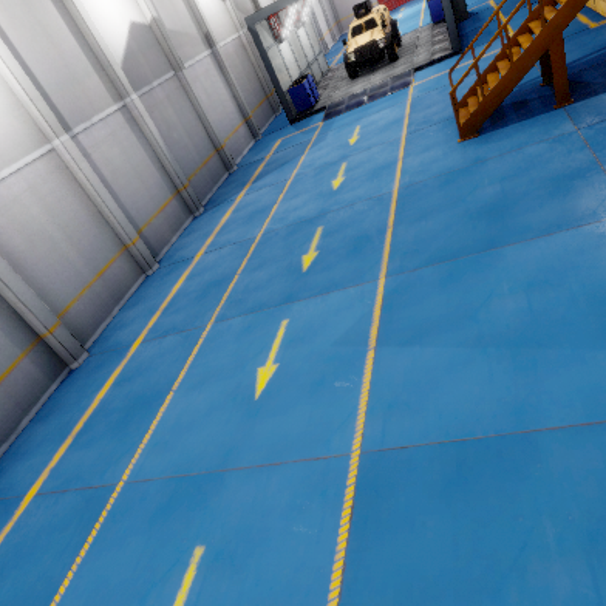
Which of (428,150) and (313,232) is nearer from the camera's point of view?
(313,232)

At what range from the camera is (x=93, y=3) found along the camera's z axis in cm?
1635

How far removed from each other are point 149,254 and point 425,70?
14.1 meters

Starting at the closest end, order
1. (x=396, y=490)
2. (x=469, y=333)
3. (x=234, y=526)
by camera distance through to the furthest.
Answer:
1. (x=396, y=490)
2. (x=234, y=526)
3. (x=469, y=333)

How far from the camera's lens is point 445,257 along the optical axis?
28.9 feet

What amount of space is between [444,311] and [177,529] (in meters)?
4.91

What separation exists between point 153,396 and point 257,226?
22.1 ft

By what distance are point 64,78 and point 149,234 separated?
14.8 feet

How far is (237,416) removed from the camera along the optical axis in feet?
25.1

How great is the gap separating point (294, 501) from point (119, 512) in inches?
113

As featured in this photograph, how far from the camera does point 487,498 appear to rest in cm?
474

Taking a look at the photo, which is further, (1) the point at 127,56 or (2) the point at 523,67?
(1) the point at 127,56

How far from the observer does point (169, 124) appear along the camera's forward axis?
723 inches

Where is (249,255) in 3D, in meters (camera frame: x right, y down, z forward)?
(-1.33, -1.14, 12.96)

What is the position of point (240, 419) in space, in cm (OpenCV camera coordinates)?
(-95, 183, 756)

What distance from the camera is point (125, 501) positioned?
7.15 metres

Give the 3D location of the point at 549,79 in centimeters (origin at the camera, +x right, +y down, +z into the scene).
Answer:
(672, -598, 1372)

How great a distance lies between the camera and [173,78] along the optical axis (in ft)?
63.7

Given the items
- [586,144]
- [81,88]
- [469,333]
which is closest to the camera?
[469,333]

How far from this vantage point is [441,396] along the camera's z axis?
20.2 ft

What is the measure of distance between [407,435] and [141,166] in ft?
44.5

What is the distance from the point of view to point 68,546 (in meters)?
6.89

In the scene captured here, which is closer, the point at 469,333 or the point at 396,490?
the point at 396,490
